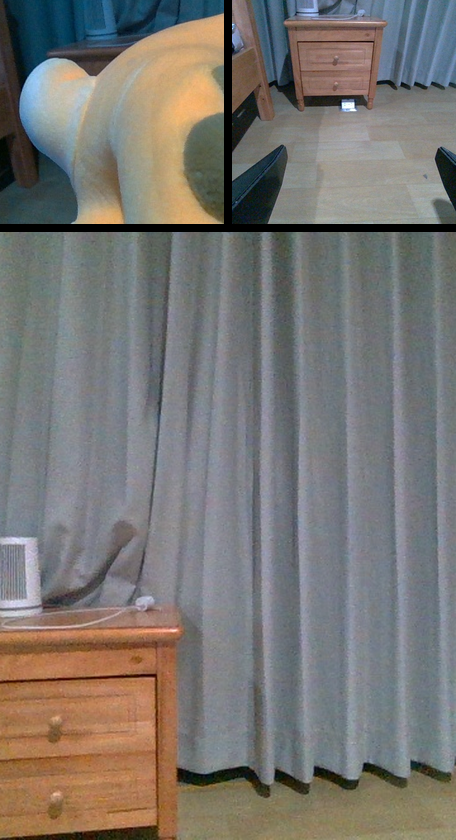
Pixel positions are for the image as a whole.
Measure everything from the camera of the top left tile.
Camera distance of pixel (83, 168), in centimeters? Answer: 12.7
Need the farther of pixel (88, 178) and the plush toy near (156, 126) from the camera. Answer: pixel (88, 178)
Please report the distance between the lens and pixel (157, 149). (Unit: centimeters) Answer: 6.6
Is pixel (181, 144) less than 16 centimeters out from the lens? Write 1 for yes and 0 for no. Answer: 1
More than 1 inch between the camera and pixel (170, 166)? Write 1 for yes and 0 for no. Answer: 1
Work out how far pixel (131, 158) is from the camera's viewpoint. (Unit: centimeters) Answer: 7.3
